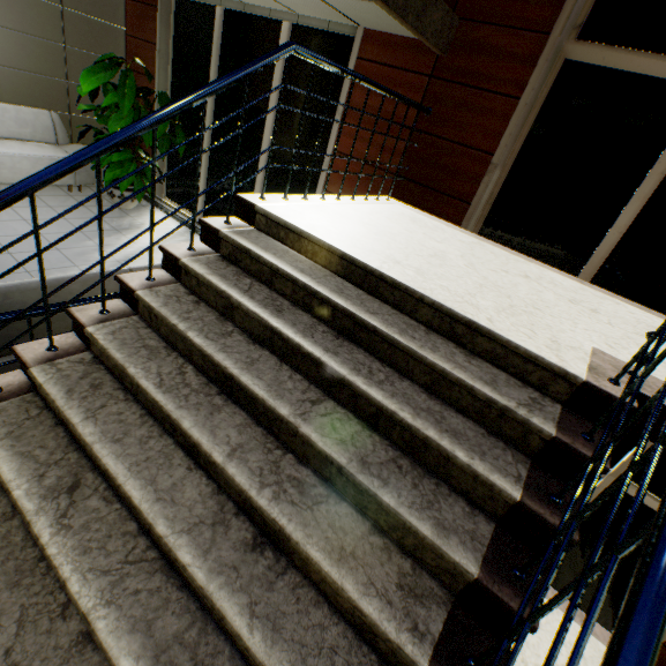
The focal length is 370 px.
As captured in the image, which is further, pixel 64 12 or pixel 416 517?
pixel 64 12

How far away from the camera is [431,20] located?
10.9 feet

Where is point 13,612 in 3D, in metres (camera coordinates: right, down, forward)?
(-1.25, 1.09, 1.41)

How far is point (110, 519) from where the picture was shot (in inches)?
63.7

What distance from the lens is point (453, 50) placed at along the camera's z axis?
149 inches

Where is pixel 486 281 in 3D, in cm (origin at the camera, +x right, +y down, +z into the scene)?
(110, -37, 267)

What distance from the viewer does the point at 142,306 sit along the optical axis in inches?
89.7

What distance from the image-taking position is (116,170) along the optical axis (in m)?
5.79

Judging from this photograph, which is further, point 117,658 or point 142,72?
point 142,72

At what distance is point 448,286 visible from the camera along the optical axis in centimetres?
232

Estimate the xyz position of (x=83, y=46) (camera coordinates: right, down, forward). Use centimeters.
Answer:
(-423, -485, 624)

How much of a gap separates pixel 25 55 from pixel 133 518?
7680mm

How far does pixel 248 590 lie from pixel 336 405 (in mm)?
856

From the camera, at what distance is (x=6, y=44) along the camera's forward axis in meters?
5.53

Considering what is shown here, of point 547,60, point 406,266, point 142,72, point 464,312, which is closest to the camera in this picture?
point 464,312

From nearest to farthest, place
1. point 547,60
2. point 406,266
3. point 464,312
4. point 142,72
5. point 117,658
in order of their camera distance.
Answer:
point 117,658
point 464,312
point 406,266
point 547,60
point 142,72

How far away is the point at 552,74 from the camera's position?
138 inches

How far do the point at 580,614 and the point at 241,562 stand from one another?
17.0 feet

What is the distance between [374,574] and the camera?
1.41 meters

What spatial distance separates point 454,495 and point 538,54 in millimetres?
3925

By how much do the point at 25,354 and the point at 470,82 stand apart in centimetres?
442

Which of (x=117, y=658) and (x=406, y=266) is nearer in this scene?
(x=117, y=658)

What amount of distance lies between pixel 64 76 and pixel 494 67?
689 cm
